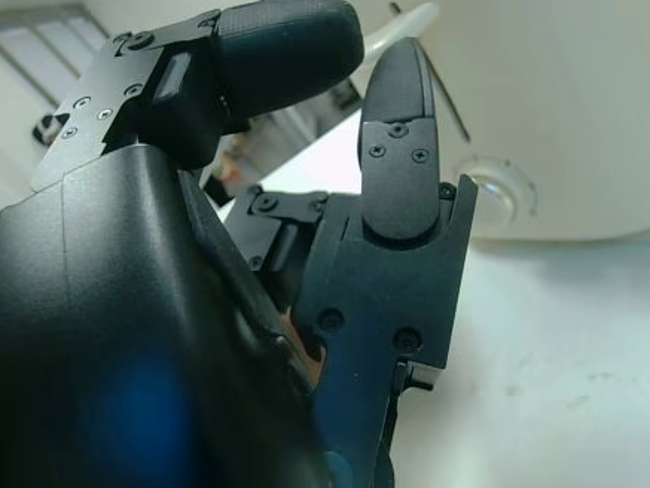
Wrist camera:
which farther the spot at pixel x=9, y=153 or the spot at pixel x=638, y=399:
spot at pixel x=9, y=153
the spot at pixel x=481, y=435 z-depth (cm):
17.5
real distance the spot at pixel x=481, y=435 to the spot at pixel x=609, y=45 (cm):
14.6
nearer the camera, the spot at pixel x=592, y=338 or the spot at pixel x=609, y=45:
spot at pixel x=609, y=45
